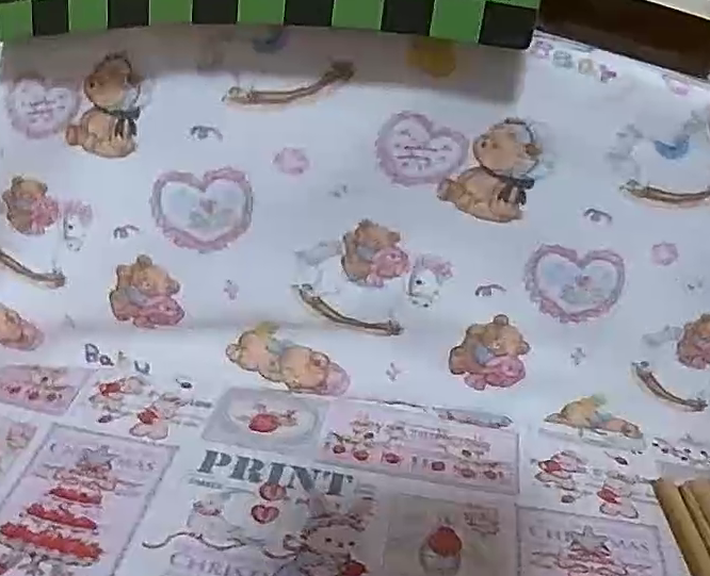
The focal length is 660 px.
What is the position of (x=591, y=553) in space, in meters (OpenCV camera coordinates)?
(0.078, 0.085, 0.192)

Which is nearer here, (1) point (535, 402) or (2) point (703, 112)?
(2) point (703, 112)

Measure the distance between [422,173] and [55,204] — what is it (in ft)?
0.433

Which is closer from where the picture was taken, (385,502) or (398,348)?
(385,502)

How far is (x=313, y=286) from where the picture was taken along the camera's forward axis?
0.775 ft

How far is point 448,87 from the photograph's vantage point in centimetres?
19.8

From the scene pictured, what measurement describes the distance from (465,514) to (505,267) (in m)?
0.087

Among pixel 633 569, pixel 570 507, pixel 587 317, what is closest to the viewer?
pixel 633 569

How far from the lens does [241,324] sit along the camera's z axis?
246 millimetres

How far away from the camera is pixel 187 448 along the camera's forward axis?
22.5 cm

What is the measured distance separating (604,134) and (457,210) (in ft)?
0.181

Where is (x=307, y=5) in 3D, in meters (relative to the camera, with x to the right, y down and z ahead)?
(-0.015, -0.079, 0.170)

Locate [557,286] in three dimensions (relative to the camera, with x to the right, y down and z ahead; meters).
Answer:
(0.071, -0.002, 0.228)

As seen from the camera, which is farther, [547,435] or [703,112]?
[547,435]

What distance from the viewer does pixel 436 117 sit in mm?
203

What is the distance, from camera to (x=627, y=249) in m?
0.217

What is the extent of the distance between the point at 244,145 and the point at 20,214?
93 millimetres

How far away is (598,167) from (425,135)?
5.7 centimetres

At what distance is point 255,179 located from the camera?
0.217 m

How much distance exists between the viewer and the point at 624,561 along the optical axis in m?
0.190

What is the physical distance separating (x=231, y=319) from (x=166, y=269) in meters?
0.032

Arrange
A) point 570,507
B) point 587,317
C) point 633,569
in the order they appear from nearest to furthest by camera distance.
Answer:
point 633,569
point 570,507
point 587,317

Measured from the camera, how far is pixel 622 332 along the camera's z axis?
0.764ft
